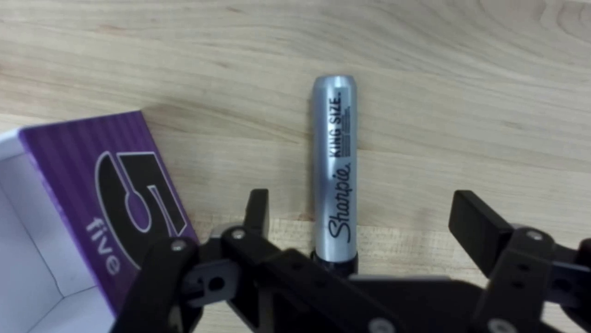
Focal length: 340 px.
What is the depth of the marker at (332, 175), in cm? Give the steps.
Physical size ~ 2.2 cm
Endpoints: (312, 175), (356, 175)
Apparent size = 356 - 312 = 44 px
Distance from the camera = focal length * physical size / apparent size = 340 * 2.2 / 44 = 17.0 cm
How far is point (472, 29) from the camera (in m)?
0.168
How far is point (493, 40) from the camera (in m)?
0.170
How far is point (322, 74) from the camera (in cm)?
16.9
